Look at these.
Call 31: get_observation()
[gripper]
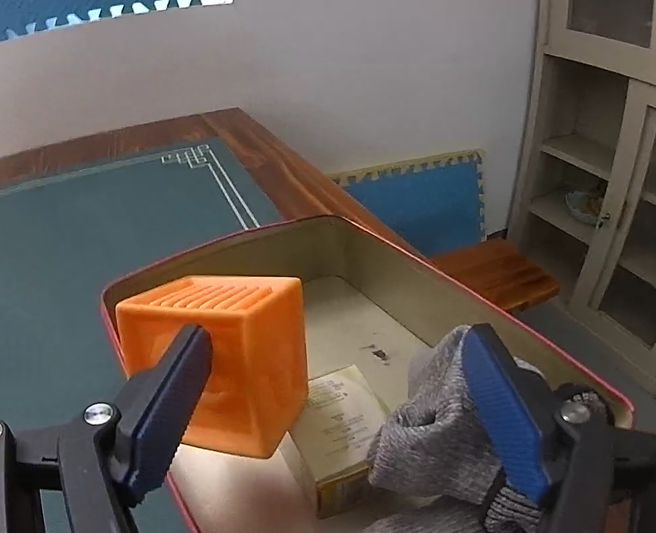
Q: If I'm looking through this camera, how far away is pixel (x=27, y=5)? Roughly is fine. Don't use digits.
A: Forty-nine centimetres.
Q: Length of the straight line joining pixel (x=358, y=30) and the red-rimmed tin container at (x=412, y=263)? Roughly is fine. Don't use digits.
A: Seventy-five centimetres.
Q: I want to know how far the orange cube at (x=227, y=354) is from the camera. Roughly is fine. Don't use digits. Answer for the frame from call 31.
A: Twelve centimetres.
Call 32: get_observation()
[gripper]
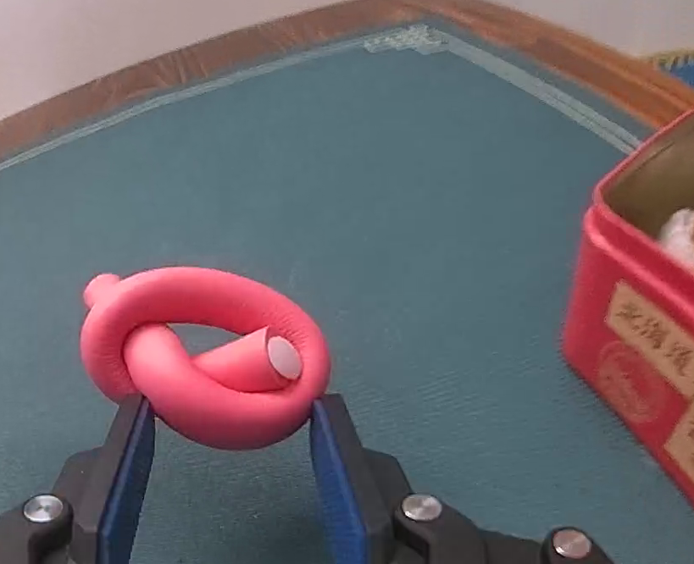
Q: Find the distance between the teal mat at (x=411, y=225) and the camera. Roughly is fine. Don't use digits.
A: Twenty-five centimetres.
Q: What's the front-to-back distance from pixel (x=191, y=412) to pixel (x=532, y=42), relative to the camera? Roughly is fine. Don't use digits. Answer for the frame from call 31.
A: Ninety-one centimetres.
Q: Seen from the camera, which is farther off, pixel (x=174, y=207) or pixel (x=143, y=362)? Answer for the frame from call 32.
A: Pixel (x=174, y=207).
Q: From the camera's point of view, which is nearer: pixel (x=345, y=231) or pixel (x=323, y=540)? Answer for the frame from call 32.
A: Pixel (x=323, y=540).
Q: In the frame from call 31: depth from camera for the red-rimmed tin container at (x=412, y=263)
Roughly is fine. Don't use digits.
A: Twenty-four centimetres.
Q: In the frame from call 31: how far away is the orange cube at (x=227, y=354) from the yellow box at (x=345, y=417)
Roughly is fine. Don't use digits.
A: Seven centimetres.
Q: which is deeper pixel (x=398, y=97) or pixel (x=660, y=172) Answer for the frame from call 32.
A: Pixel (x=398, y=97).
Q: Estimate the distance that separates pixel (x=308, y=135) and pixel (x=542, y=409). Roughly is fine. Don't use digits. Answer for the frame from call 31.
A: Eighty-seven centimetres.
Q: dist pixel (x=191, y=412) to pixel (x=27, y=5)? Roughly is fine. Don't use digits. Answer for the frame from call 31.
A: Eighty-three centimetres.
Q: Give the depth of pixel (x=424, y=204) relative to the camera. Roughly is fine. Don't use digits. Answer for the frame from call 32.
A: Twenty-six centimetres.
